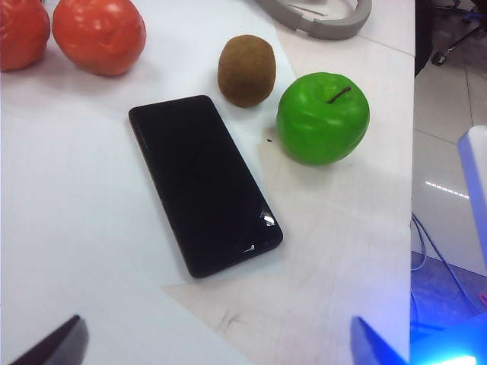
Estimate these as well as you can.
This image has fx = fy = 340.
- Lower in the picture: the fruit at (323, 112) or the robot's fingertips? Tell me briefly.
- The robot's fingertips are lower in the picture.
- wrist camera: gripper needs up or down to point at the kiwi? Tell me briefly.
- Needs to go up.
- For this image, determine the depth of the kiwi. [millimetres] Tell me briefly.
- Close to 320 mm.
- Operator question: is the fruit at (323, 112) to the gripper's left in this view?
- No.
